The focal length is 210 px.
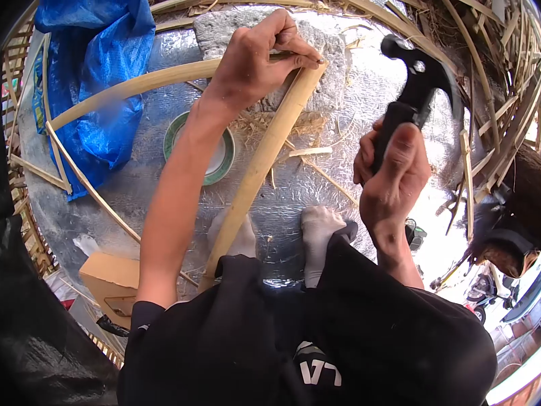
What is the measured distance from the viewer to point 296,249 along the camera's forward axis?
457 mm

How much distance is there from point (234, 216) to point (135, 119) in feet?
0.711

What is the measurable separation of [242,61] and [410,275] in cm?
35.4

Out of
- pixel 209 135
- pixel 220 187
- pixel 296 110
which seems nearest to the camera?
pixel 209 135

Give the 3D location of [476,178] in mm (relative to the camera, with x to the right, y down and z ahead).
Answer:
(645, -73, 405)

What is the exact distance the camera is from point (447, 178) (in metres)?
0.404

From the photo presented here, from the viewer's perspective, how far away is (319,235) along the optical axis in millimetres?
404

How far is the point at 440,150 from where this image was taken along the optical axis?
0.364 m

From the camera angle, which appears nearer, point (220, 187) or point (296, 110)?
point (296, 110)

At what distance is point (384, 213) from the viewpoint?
0.166m

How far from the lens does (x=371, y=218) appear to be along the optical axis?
18.1cm

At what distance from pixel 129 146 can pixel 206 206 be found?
0.637ft

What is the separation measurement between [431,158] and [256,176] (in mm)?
410

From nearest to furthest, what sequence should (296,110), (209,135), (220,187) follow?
1. (209,135)
2. (296,110)
3. (220,187)

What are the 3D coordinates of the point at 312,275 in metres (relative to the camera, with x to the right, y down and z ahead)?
(0.089, 0.156, 0.422)

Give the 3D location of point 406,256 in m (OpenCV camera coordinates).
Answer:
(0.183, 0.073, 0.230)

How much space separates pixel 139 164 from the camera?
0.363 metres

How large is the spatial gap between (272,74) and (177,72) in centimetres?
12.9

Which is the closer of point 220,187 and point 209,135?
point 209,135

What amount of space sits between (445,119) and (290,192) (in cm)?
41.8

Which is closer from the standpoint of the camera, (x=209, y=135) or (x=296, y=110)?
(x=209, y=135)

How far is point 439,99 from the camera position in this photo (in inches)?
12.19

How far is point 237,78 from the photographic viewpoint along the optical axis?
6.86 inches
